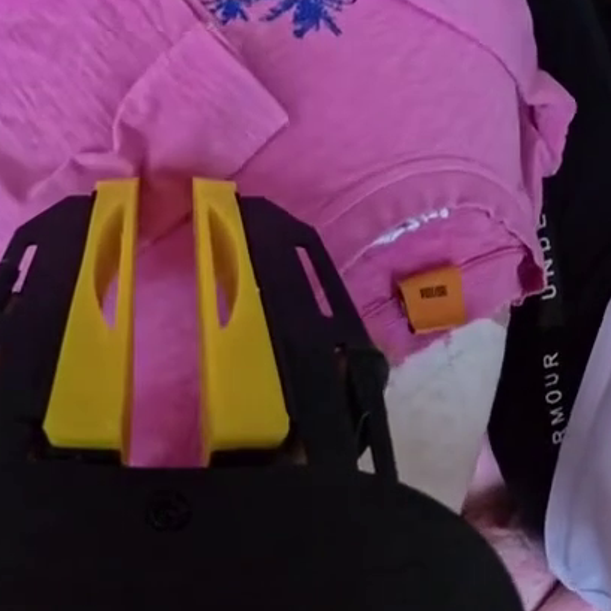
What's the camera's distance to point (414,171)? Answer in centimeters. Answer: Roughly 23.2 centimeters.
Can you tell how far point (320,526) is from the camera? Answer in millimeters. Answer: Roughly 59 millimeters.
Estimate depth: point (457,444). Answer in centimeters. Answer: Roughly 25.6 centimeters.
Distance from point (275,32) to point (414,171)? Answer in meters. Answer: Roughly 0.115 meters.
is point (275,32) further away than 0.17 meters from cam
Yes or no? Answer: Yes.
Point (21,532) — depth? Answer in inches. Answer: Roughly 1.8 inches.
